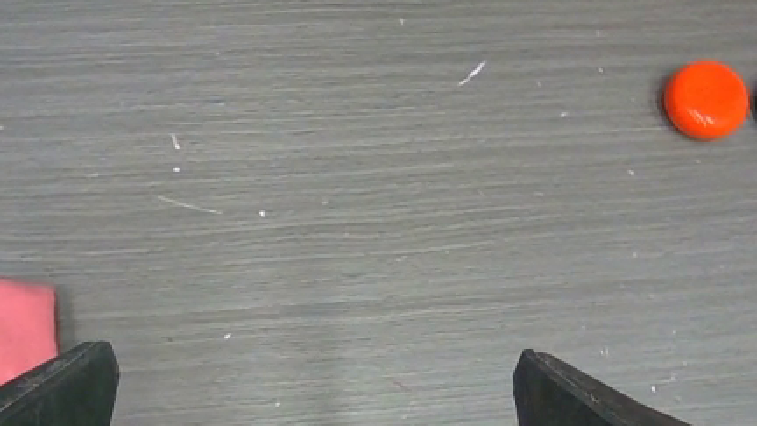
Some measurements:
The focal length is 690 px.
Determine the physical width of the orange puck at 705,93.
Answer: roughly 0.050 m
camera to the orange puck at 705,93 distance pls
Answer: roughly 0.409 m
